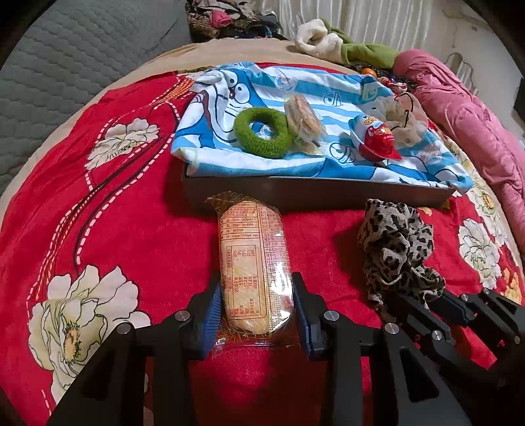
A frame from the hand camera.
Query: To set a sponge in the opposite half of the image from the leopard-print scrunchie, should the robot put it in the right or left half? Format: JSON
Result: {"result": "left"}
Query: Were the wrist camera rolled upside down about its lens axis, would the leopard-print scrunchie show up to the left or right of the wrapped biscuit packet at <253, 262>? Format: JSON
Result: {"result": "left"}
